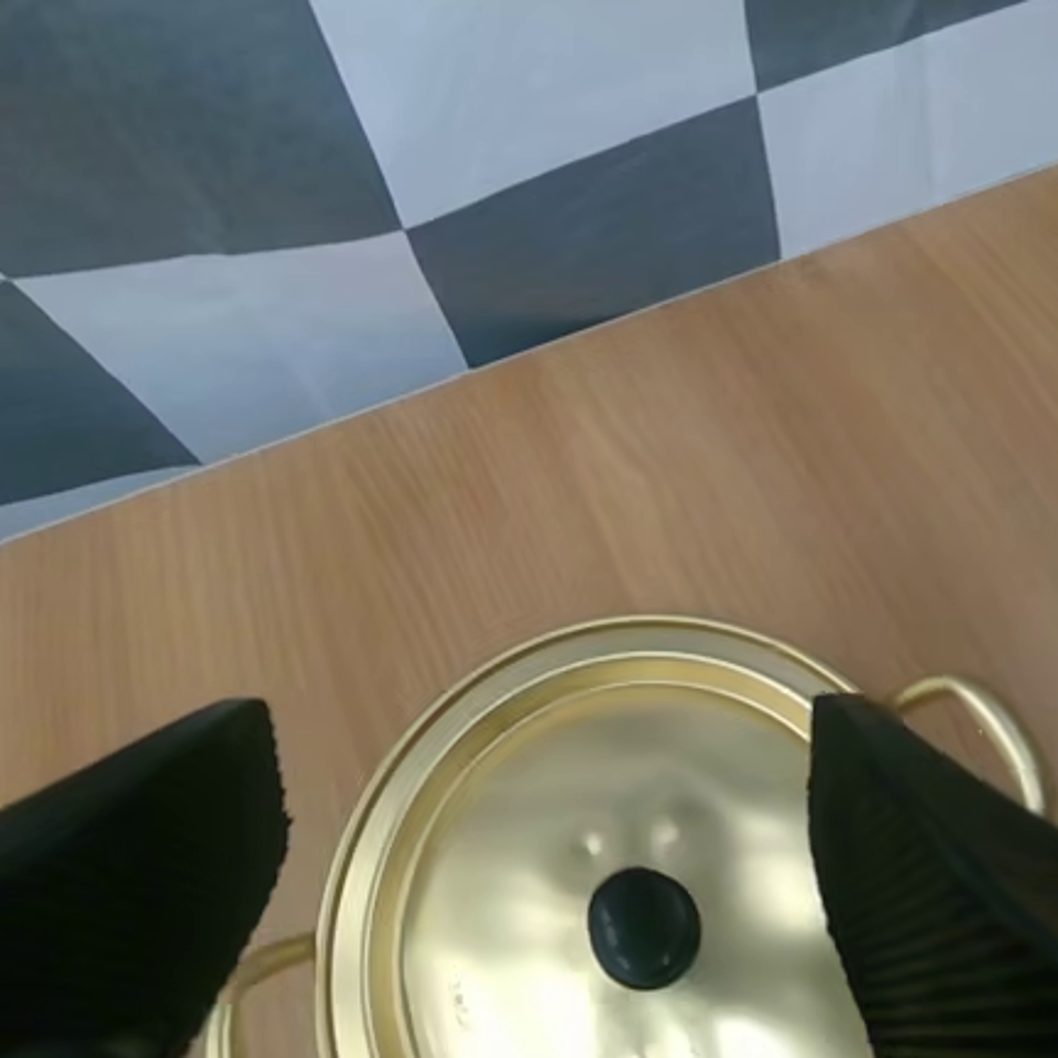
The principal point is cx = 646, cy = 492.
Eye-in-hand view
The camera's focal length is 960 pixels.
Prompt: What is the position of the small black knob expressed in the camera frame? Axes: x right, y down, z forward. Answer in centimetres.
Response: -0.1, 9.9, 22.0

Prompt: Express the location of the lid relative to the camera as a 3D vector in centimetres, with the axes being x right, y down, z forward.
Response: -3.9, 12.4, 25.1

